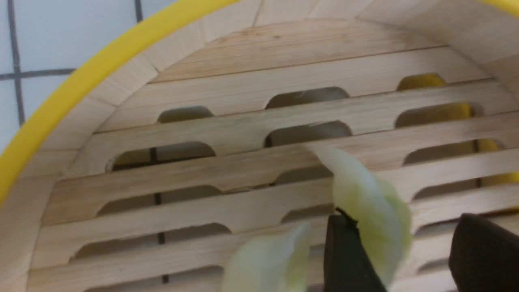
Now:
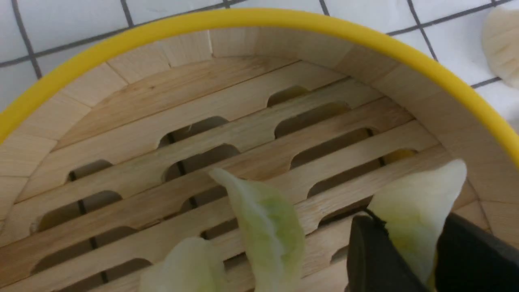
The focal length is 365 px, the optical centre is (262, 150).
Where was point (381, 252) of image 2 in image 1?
on the gripper
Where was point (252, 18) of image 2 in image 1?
out of view
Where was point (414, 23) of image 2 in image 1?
out of view
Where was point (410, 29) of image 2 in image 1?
out of view
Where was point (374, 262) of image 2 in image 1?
on the gripper
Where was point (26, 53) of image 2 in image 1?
out of view
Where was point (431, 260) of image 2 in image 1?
on the gripper
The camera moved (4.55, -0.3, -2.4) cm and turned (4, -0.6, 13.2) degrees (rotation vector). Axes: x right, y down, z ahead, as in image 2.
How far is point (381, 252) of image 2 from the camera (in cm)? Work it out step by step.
Same point in image 1: it moves with the camera, so can't triangulate
Estimated depth ≈ 9.3 cm
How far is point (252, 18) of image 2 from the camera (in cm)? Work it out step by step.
Same point in image 1: out of view, so can't triangulate
Estimated depth ≈ 13.9 cm
